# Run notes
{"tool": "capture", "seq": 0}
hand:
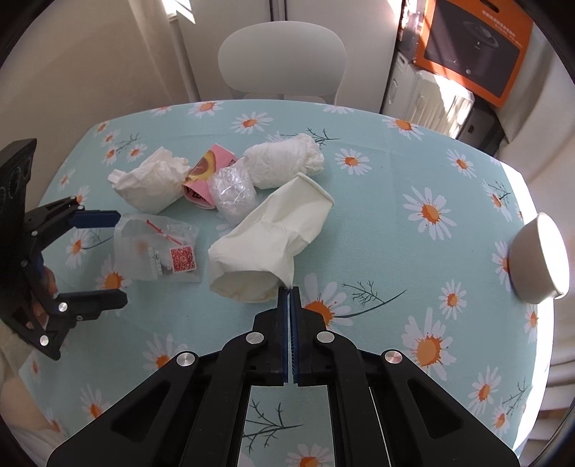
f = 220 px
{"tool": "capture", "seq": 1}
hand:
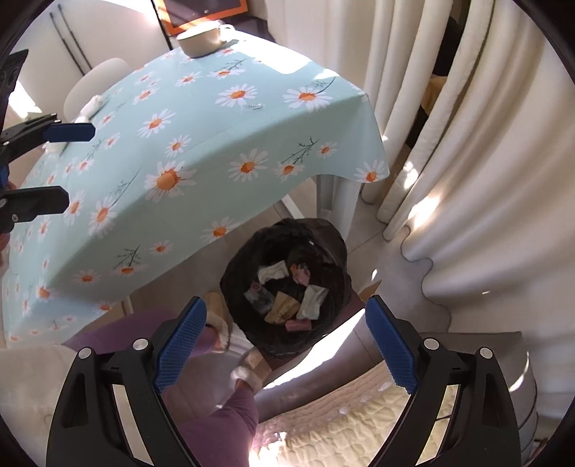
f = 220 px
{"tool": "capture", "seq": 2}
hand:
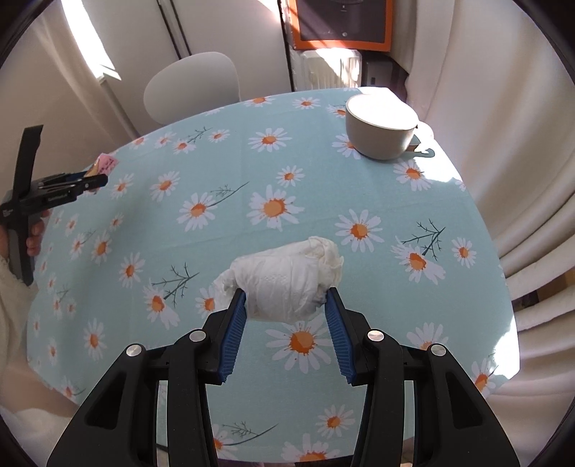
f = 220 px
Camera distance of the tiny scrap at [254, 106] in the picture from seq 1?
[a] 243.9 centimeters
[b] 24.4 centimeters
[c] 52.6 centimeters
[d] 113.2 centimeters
[b] 24.4 centimeters
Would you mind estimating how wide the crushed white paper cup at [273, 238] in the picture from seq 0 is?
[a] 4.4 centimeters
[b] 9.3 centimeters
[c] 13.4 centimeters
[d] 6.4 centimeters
[a] 4.4 centimeters
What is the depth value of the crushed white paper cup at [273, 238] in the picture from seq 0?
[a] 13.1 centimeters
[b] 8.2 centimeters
[a] 13.1 centimeters
